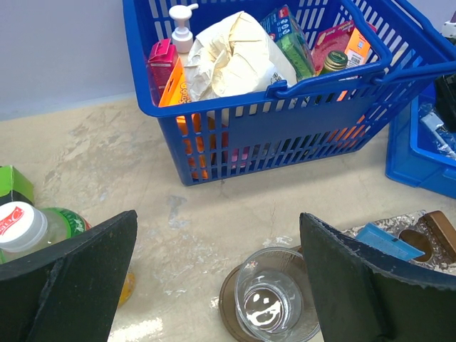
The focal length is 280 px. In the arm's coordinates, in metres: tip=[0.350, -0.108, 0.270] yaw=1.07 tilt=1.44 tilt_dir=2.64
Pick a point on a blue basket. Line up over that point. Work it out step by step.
Blue basket: at (279, 126)
Going straight down, the gripper lands at: (216, 303)
Error right in the picture ≈ 0.074 m
Error up in the picture ≈ 0.188 m
Picture right, in the arm's axes = (cos(yaw), sin(yaw)) = (cos(1.07), sin(1.07)) = (0.480, 0.877)
Picture up, in the arm's axes = (-sin(yaw), cos(yaw)) = (-0.877, 0.480)
Move = error right × picture right + error up × picture up = 0.074 × (0.480, 0.877) + 0.188 × (-0.877, 0.480) = (-0.129, 0.155) m
New position = tip + move = (0.350, -0.108) + (-0.129, 0.155) = (0.221, 0.047) m
Distance to move = √((-0.129)² + 0.155²) = 0.202 m
Already lined up (within 0.02 m)? 0.202 ≥ 0.02, so no
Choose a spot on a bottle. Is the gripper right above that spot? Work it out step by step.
Bottle: at (181, 13)
Going straight down, the gripper lands at: (216, 303)
Error right in the picture ≈ -0.059 m
Error up in the picture ≈ 0.324 m
Picture right, in the arm's axes = (cos(yaw), sin(yaw)) = (cos(1.07), sin(1.07)) = (0.480, 0.877)
Picture up, in the arm's axes = (-sin(yaw), cos(yaw)) = (-0.877, 0.480)
Move = error right × picture right + error up × picture up = -0.059 × (0.480, 0.877) + 0.324 × (-0.877, 0.480) = (-0.312, 0.104) m
New position = tip + move = (0.350, -0.108) + (-0.312, 0.104) = (0.038, -0.004) m
Distance to move = √((-0.312)² + 0.104²) = 0.329 m
Lined up (within 0.02 m)? 0.329 ≥ 0.02, so no
